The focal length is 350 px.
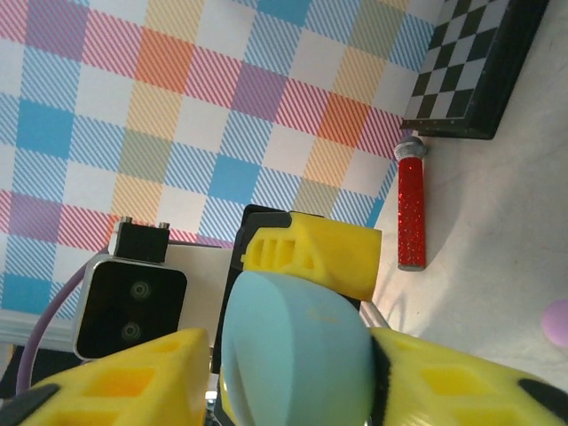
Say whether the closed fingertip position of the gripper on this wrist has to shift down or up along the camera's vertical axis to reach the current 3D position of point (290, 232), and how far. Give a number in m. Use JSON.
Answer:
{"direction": "up", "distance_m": 0.029}

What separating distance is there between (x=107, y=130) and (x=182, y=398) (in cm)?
66.3

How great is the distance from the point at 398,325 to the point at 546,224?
271 millimetres

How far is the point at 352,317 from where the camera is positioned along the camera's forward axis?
83 millimetres

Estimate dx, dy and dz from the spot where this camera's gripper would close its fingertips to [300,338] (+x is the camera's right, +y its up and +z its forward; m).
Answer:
(0.003, 0.009, -0.020)

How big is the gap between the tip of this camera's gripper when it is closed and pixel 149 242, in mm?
97

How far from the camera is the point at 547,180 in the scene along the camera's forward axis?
37.5 centimetres

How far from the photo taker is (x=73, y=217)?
0.678 meters

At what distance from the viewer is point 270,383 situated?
0.076 metres

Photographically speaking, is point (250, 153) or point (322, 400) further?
point (250, 153)

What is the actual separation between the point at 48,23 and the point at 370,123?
59.3 cm

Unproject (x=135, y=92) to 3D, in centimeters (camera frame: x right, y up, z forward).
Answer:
(-25.9, 21.8, 62.1)

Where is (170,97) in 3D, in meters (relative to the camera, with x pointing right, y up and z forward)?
(-0.198, 0.213, 0.631)

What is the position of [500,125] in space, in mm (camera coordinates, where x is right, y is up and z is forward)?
(291, 117, 454)

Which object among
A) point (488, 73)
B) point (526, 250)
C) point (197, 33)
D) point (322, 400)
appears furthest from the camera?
point (197, 33)

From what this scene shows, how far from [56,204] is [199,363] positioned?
712mm

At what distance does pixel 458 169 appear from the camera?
1.680 feet

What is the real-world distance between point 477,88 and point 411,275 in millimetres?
288

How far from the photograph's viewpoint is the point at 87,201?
0.672 m

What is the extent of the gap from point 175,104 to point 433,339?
1.878 ft

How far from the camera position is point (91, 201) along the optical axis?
67.3 centimetres

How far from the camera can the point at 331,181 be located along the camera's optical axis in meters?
0.727

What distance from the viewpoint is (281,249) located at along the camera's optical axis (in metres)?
0.123

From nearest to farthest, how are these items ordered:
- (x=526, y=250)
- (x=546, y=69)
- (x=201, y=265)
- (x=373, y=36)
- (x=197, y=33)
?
(x=201, y=265) → (x=526, y=250) → (x=546, y=69) → (x=197, y=33) → (x=373, y=36)

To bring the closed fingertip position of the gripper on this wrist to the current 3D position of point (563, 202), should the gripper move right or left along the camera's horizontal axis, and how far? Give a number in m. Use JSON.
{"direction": "right", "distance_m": 0.289}

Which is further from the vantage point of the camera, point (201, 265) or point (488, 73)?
point (488, 73)
